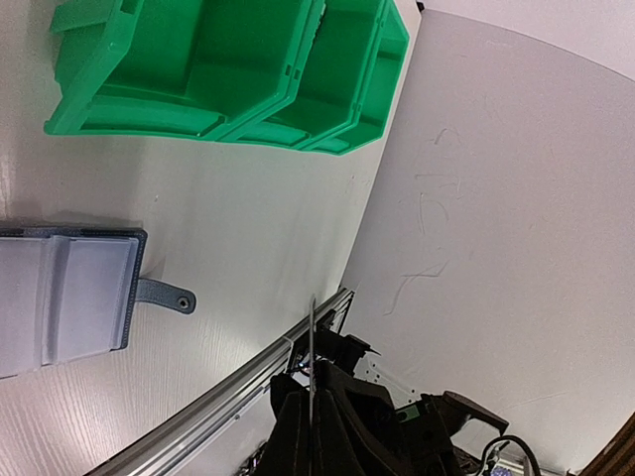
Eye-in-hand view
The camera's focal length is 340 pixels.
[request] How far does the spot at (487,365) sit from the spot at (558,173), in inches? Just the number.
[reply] 19.5
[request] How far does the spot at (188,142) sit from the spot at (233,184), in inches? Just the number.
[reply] 3.2
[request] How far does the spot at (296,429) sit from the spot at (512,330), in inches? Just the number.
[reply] 32.3
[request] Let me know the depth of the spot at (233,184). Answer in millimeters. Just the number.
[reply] 316
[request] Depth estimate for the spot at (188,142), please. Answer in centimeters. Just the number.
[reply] 24.2
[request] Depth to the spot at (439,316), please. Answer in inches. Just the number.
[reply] 30.6
